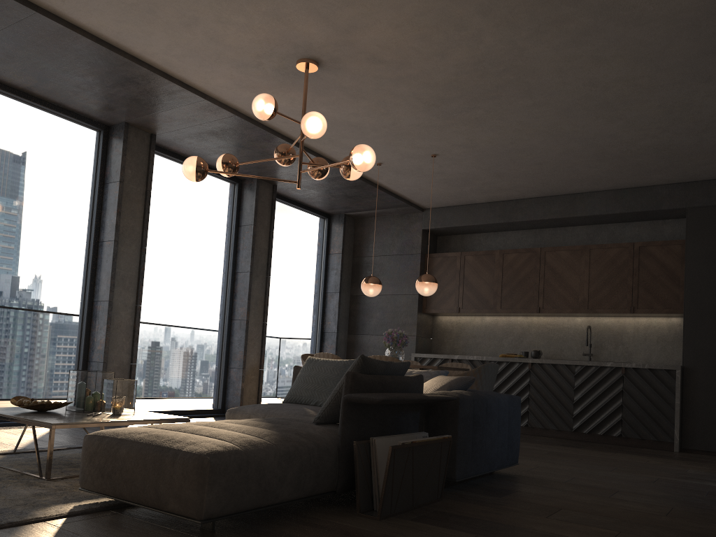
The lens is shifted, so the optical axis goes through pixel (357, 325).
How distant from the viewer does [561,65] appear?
4.62 metres

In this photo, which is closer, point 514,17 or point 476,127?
point 514,17

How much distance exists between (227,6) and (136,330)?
3.39 m

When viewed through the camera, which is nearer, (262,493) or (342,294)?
(262,493)

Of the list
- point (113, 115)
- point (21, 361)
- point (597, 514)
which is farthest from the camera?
point (113, 115)

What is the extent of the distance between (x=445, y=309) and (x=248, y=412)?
15.4 feet

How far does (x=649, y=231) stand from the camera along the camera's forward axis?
7.68 metres

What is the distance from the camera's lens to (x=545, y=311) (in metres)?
7.97

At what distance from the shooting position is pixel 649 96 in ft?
16.5

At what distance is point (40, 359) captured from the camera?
5787 mm

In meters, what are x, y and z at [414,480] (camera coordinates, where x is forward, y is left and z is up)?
(3.15, -0.29, -0.79)

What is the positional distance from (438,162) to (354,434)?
4.56 metres

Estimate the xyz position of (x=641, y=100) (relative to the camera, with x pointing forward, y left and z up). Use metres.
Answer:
(5.11, -2.34, 1.86)

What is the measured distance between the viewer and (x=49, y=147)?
583 centimetres

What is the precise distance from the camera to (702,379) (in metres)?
6.78

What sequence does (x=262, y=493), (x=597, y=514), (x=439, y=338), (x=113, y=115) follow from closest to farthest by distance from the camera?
(x=262, y=493) < (x=597, y=514) < (x=113, y=115) < (x=439, y=338)

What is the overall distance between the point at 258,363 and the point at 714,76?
5.61 m

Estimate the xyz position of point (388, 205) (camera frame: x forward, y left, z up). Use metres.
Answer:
(8.73, -0.43, 1.68)

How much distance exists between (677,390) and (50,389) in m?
6.52

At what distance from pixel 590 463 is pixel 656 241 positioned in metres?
3.29

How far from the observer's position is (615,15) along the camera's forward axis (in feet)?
12.9

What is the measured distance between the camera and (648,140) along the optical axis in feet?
19.4

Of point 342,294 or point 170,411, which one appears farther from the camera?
point 342,294
